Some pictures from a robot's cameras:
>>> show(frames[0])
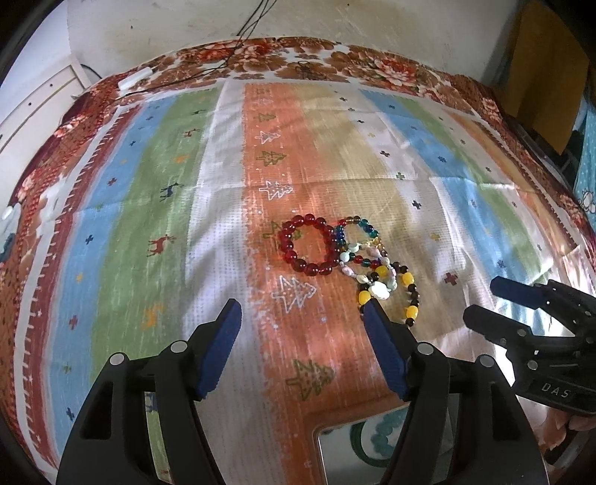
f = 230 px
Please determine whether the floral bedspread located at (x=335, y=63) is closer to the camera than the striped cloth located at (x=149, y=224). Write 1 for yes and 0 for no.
0
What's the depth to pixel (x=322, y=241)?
In this image, the depth of pixel (x=322, y=241) is roughly 24.9 cm.
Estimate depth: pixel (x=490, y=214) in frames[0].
The depth at pixel (x=490, y=214) in frames[0] is 31.1 cm.
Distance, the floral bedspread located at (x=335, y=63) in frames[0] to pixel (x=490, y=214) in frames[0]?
Going straight from the floral bedspread located at (x=335, y=63) in frames[0] to pixel (x=490, y=214) in frames[0] covers 68.8 cm.
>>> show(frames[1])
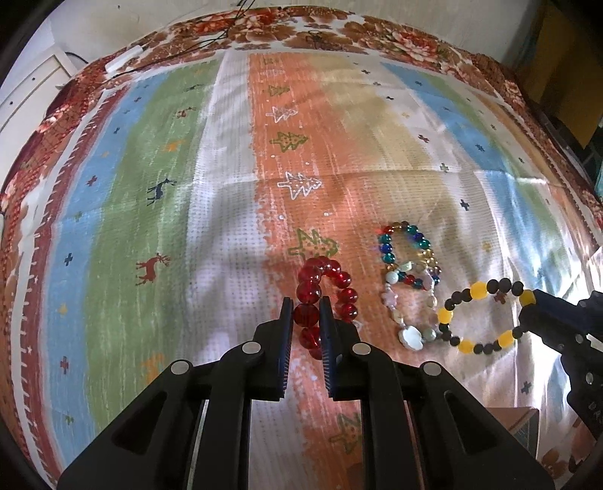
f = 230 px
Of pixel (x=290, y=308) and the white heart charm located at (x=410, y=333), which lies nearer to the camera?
In the comparison between pixel (x=290, y=308) and the white heart charm located at (x=410, y=333), the closer to the camera is pixel (x=290, y=308).
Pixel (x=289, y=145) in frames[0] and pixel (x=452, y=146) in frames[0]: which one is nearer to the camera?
Of pixel (x=289, y=145) in frames[0] and pixel (x=452, y=146) in frames[0], the camera is closer to pixel (x=289, y=145) in frames[0].
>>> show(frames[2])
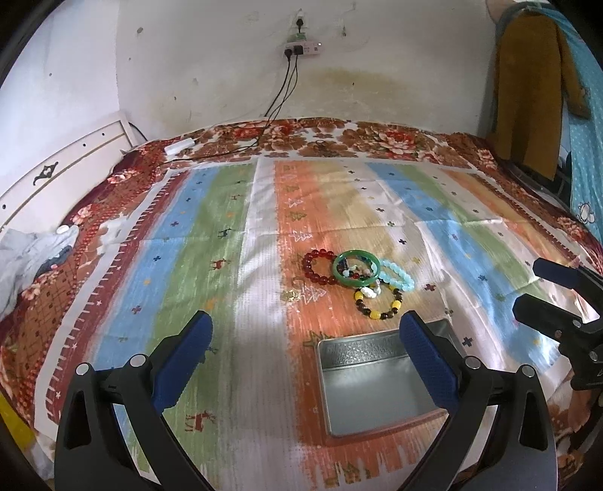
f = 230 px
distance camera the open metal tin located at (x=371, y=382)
From the viewpoint of this photo, the open metal tin located at (x=371, y=382) is 21.9 cm away.
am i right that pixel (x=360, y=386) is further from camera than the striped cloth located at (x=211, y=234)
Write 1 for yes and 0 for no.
0
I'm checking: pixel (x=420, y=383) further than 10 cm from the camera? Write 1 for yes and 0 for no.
1
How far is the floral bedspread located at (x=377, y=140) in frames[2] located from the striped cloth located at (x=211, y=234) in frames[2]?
The distance of the floral bedspread located at (x=377, y=140) in frames[2] from the striped cloth located at (x=211, y=234) in frames[2] is about 84.0 cm.
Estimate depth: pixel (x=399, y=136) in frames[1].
The distance between the camera and pixel (x=399, y=136) in frames[1] comes out to 26.7 cm.
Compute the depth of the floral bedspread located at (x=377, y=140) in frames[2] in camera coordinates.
The depth of the floral bedspread located at (x=377, y=140) in frames[2] is 91.8 cm.
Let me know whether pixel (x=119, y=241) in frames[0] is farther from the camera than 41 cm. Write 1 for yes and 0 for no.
0
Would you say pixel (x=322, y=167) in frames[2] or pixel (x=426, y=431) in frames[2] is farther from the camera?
Between pixel (x=426, y=431) in frames[2] and pixel (x=322, y=167) in frames[2], the one that lies farther from the camera is pixel (x=322, y=167) in frames[2].
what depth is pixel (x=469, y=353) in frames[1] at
From the lens, pixel (x=469, y=353) in frames[1] is about 15.4 cm away.
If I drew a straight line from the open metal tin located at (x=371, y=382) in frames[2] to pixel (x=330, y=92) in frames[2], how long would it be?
From the open metal tin located at (x=371, y=382) in frames[2] to pixel (x=330, y=92) in frames[2] it is 112.3 cm.
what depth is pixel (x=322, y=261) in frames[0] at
The estimated depth of pixel (x=322, y=261) in frames[0] from the camera is 23.6 cm.
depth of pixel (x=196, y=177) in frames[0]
In camera coordinates, pixel (x=196, y=177) in frames[0] has a depth of 28.2 cm.
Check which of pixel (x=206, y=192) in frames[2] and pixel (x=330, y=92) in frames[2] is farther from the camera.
For pixel (x=206, y=192) in frames[2] versus pixel (x=330, y=92) in frames[2], the deeper object is pixel (x=330, y=92) in frames[2].
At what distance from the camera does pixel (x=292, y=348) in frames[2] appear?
Looking through the camera, pixel (x=292, y=348) in frames[2] is about 25.4 cm away.
